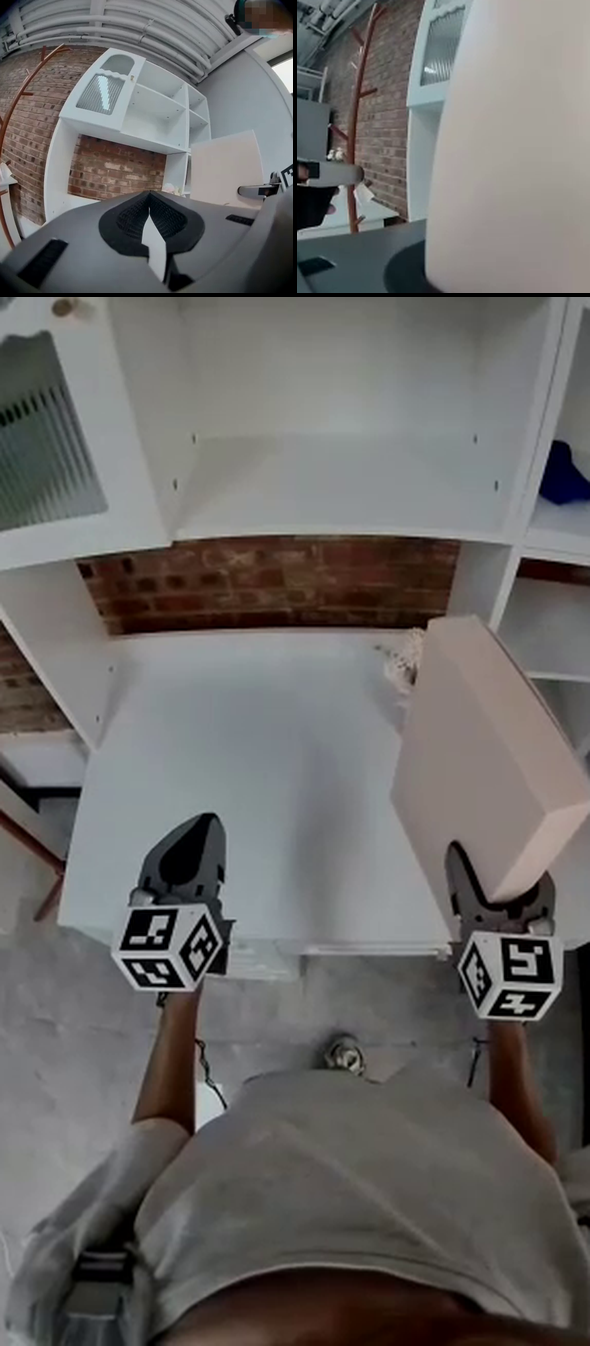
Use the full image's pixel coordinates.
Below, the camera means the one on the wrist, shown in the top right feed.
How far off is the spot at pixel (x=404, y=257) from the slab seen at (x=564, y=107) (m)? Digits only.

0.068

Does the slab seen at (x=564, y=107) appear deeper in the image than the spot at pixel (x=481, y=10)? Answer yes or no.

no

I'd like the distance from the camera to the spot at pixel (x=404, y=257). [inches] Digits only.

2.9

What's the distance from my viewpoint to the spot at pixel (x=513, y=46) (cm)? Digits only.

5.7

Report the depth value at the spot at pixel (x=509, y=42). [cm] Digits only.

5.8

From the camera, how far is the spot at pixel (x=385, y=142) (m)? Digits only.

1.565

